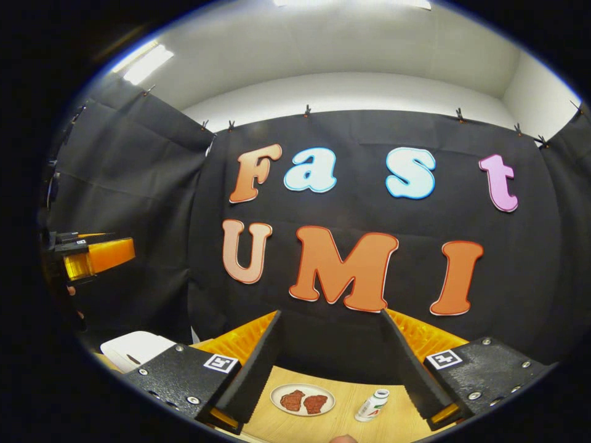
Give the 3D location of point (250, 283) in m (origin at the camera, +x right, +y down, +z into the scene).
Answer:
(-0.194, 0.285, 0.765)

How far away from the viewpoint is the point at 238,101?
62.40 inches

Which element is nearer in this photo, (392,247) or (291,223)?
(392,247)

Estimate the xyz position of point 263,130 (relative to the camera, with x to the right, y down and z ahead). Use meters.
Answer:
(-0.187, -0.534, 0.926)

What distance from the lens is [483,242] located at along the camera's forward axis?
414mm

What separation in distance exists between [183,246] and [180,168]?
0.533 metres

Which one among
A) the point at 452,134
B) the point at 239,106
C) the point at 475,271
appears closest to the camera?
the point at 475,271

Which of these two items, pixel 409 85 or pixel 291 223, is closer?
pixel 291 223

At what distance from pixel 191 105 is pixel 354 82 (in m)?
1.856

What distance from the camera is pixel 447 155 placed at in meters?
0.523

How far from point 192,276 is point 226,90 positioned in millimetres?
2071

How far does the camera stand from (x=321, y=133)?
30.32 inches

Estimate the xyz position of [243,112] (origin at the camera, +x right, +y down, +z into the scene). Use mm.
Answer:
(-529, -1135, 1525)

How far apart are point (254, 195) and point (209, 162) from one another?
1.631ft

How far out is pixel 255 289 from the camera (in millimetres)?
751

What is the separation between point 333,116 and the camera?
2.516ft

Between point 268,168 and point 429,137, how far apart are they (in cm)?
69.0

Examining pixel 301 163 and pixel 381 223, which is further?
pixel 301 163

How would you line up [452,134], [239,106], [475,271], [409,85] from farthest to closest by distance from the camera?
[239,106], [409,85], [452,134], [475,271]

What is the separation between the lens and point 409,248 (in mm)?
526

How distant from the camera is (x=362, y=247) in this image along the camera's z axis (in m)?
0.594

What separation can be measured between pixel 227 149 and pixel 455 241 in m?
1.168

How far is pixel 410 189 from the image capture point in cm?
56.3
